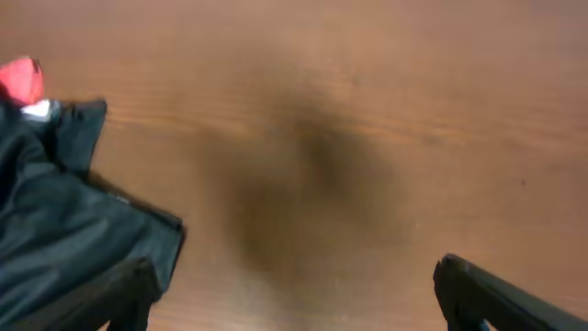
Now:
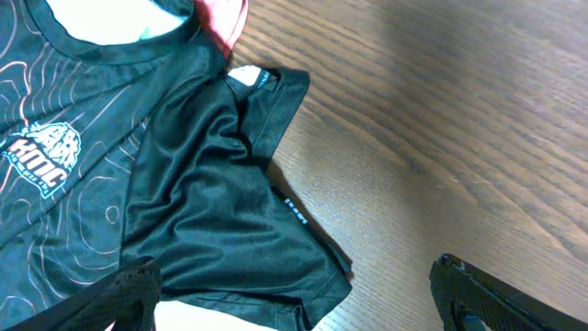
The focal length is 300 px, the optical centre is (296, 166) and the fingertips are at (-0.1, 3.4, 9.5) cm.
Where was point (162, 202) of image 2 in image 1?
out of view
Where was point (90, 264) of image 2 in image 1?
out of view
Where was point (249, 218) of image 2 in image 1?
[75, 221]
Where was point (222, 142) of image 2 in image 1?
[33, 169]
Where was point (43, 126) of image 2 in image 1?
out of view
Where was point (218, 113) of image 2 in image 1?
[20, 146]
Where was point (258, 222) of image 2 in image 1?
[83, 220]
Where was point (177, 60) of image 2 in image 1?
out of view
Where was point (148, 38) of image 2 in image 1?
out of view
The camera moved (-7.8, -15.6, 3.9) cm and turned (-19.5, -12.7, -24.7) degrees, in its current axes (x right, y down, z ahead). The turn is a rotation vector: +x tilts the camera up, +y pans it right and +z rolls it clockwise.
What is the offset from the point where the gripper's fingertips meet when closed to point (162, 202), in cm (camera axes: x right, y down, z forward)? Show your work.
Match in image 1: out of view, so can't triangulate
Depth by eye ~ 24.4 cm
Right of the camera = (x - centre x) * depth / focal length = (162 - 296) * 24.4 / 300 = -10.9 cm
Down from the camera = (y - centre y) * depth / focal length = (202 - 166) * 24.4 / 300 = 2.9 cm
From the fingertips = (right, down, depth) - fingertips = (-10.9, 2.9, 24.4) - (-0.1, 3.4, 9.5) = (-10.8, -0.5, 14.9) cm
Between the fingers? no
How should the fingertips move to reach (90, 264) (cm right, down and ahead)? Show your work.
Match in image 1: out of view, so can't triangulate
Depth by eye ~ 24.7 cm
Right of the camera ~ -17.2 cm
Down from the camera ~ 8.2 cm
From the fingertips = (right, down, depth) - fingertips = (-17.2, 8.2, 24.7) - (-0.1, 3.4, 9.5) = (-17.1, 4.8, 15.2) cm
Between the fingers? no
